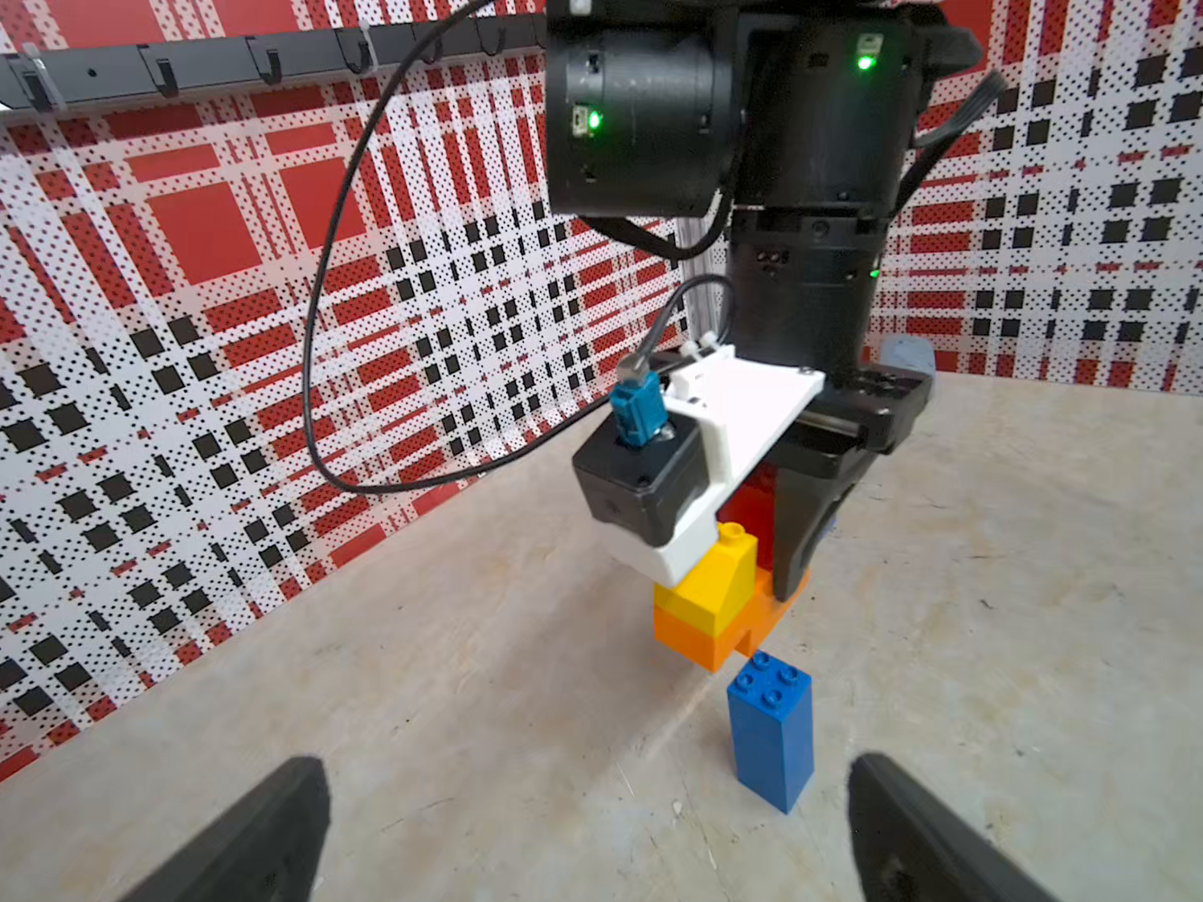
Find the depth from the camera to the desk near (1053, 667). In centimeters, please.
The desk near (1053, 667) sits about 33.6 cm away.
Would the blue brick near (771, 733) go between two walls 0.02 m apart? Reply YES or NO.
NO
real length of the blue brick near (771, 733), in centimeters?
8.6 cm, roughly.
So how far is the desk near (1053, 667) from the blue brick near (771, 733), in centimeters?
They're about 20.7 cm apart.
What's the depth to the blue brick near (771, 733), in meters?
Roughly 0.274 m from the viewpoint.
